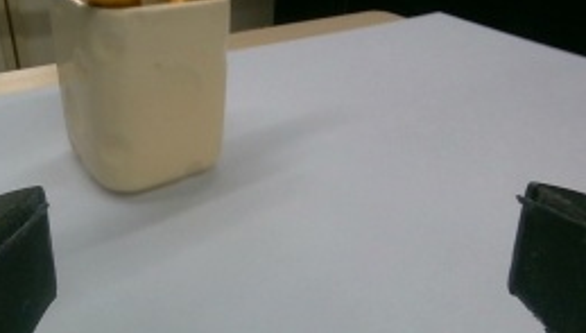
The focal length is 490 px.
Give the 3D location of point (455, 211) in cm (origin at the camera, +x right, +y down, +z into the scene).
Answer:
(9.7, 2.7, 30.8)

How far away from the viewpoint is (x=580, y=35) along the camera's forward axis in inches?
43.11

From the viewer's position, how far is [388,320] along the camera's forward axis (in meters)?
0.23

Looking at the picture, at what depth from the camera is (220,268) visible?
241 millimetres

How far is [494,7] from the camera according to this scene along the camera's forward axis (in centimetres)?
122.1

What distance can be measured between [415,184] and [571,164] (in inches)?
5.17

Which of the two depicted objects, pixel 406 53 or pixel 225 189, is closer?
pixel 225 189

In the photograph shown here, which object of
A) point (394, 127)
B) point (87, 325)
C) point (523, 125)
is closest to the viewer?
point (87, 325)

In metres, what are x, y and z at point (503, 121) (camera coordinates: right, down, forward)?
(0.172, -0.037, 0.429)

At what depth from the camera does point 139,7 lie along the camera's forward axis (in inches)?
8.79

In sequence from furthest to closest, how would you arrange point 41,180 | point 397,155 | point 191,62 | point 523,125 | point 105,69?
point 523,125 → point 397,155 → point 41,180 → point 191,62 → point 105,69

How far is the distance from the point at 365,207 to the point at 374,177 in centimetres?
3.5

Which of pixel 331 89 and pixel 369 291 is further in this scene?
pixel 331 89

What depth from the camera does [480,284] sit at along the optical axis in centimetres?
25.7

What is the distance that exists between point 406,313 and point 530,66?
41.7cm

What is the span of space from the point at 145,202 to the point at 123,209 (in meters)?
0.01

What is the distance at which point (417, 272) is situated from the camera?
0.26 metres

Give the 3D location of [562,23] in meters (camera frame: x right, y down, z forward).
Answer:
(0.566, -0.302, 1.115)

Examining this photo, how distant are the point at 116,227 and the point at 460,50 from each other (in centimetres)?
45.9

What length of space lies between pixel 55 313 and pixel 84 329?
17 mm

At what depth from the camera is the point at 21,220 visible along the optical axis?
0.08 metres

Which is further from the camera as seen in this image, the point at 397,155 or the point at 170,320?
the point at 397,155

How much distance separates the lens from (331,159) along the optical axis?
34.4 cm
